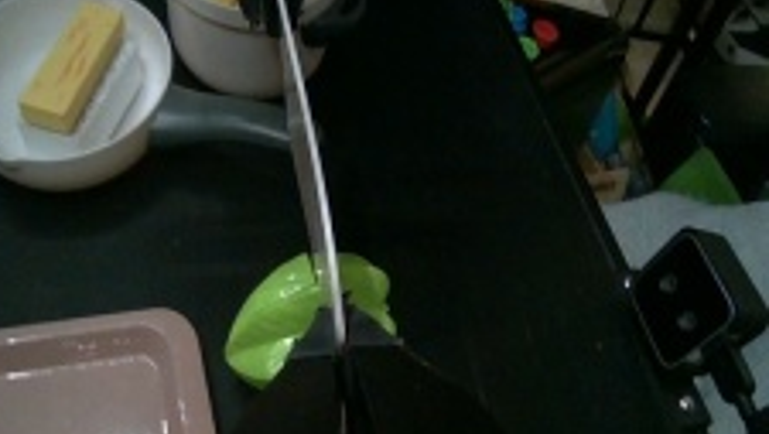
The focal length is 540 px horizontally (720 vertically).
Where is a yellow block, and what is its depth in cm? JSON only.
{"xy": [73, 66], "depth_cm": 28.7}
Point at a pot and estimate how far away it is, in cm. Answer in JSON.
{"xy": [237, 32], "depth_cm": 30.5}
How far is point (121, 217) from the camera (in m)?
0.284
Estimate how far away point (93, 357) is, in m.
0.243
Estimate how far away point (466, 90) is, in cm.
37.7
